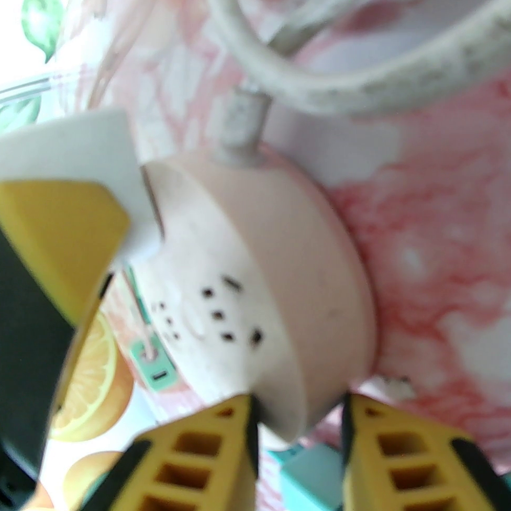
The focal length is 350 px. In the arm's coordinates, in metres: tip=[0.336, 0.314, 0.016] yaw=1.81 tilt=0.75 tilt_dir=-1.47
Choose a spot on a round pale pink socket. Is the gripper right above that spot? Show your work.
Round pale pink socket: at (281, 280)
Spot straight below the gripper: (310, 415)
Gap right in the picture ≈ -0.002 m
Gap up in the picture ≈ 0.046 m
Picture right, in the arm's axes = (cos(yaw), sin(yaw)) = (cos(1.81), sin(1.81)) = (-0.237, 0.972)
Picture up, in the arm's axes = (-sin(yaw), cos(yaw)) = (-0.972, -0.237)
Move = gap right * picture right + gap up * picture up = -0.002 * (-0.237, 0.972) + 0.046 * (-0.972, -0.237) = (-0.044, -0.013) m
Target = tip + move = (0.336, 0.314) + (-0.044, -0.013) = (0.292, 0.301) m
Distance to move = sqrt((-0.044)^2 + (-0.013)^2) = 0.046 m
Lined up (within 0.02 m)? 0.046 >= 0.02, so no
